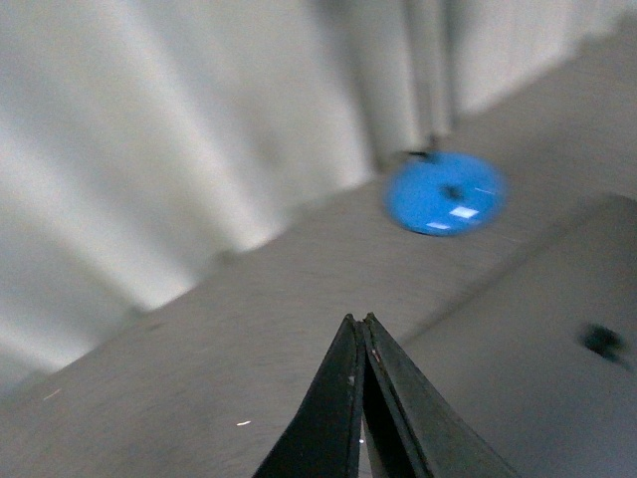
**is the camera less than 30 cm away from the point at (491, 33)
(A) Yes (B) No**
B

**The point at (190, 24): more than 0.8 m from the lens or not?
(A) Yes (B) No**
B

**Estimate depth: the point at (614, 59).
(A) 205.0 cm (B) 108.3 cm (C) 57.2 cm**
C

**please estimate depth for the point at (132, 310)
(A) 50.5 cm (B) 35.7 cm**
A

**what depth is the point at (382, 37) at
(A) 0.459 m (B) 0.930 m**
A

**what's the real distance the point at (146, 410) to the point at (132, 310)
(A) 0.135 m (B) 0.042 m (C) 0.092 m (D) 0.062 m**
A

